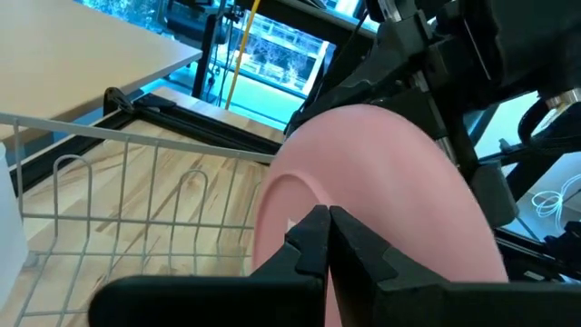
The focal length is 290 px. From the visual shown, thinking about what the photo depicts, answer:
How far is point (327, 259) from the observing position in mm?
69

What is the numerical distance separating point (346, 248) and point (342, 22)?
117.9 centimetres

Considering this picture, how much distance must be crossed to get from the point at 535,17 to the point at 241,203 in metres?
0.402

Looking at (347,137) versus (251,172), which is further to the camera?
(251,172)

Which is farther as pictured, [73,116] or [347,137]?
[73,116]

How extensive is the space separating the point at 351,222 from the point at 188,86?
2.128m

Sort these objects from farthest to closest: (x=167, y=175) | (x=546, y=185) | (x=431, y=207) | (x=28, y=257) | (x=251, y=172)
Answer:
1. (x=546, y=185)
2. (x=251, y=172)
3. (x=167, y=175)
4. (x=28, y=257)
5. (x=431, y=207)

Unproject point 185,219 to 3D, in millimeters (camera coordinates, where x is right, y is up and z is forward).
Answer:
(-145, -72, 395)

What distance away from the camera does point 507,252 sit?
1.966ft

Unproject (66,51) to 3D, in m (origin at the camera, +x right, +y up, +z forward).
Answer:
(-0.539, 0.272, 0.692)

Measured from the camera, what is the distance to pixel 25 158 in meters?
0.374

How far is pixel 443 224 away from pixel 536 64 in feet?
0.319

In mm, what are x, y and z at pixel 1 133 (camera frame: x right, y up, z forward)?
(-410, 45, 409)

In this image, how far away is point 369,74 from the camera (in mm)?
178

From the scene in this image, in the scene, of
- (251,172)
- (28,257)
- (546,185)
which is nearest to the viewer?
(28,257)

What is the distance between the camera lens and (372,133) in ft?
0.389

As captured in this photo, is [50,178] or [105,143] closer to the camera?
[50,178]

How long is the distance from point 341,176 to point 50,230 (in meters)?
0.349

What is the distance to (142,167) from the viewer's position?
1.470ft

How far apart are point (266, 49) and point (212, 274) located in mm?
2698

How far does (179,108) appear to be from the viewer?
0.597 m

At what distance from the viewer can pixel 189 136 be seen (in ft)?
1.831

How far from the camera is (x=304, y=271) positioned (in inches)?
2.33
